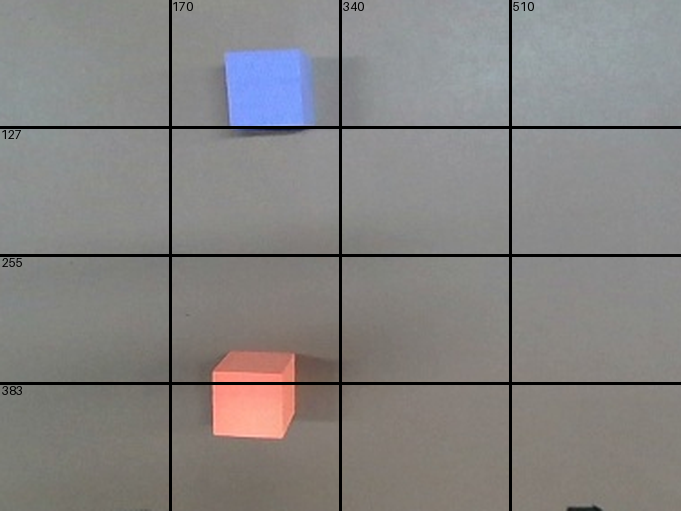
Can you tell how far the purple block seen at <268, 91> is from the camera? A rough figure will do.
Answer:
56 centimeters.
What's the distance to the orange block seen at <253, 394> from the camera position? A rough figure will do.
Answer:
61 centimeters.
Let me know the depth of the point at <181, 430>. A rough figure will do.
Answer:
70 centimeters.
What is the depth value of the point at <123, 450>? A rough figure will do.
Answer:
71 centimeters.
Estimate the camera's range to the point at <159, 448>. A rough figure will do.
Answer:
71 centimeters.
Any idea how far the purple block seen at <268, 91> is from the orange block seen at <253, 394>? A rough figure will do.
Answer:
26 centimeters.
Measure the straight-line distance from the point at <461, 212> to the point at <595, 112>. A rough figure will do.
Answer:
14 centimeters.
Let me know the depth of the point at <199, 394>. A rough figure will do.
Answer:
69 centimeters.
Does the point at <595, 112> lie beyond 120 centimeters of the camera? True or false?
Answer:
False.
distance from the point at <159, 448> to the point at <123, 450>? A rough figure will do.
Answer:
4 centimeters.
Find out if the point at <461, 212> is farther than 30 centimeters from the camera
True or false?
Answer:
True.
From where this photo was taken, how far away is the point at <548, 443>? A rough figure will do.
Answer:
66 centimeters.
